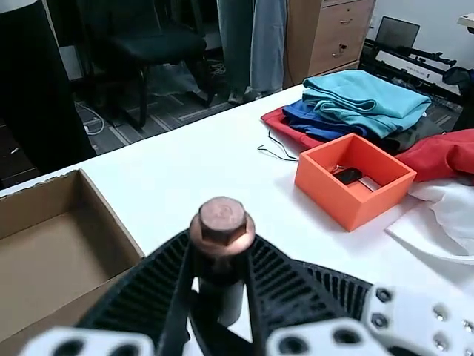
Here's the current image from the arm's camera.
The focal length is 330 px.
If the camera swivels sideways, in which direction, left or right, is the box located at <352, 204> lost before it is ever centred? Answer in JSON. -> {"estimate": "left"}
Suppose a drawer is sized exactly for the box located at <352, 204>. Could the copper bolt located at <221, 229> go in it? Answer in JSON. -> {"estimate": "yes"}
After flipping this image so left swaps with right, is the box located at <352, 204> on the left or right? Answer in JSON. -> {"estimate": "left"}
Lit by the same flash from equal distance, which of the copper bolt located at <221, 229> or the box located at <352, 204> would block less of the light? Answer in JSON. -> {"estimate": "the copper bolt"}
